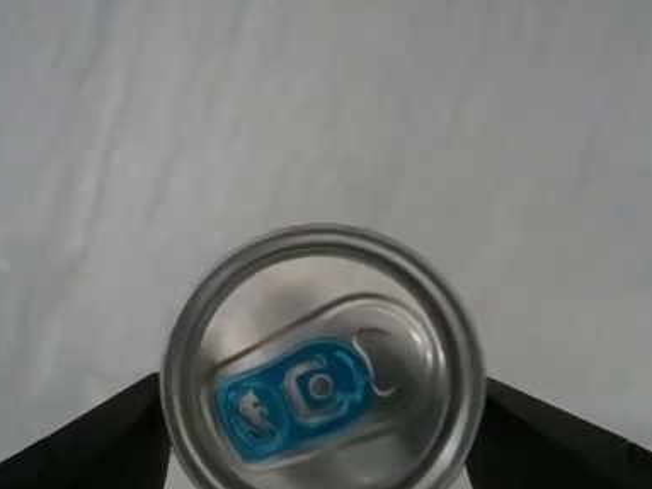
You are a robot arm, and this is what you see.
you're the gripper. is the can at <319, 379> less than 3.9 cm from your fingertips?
Yes
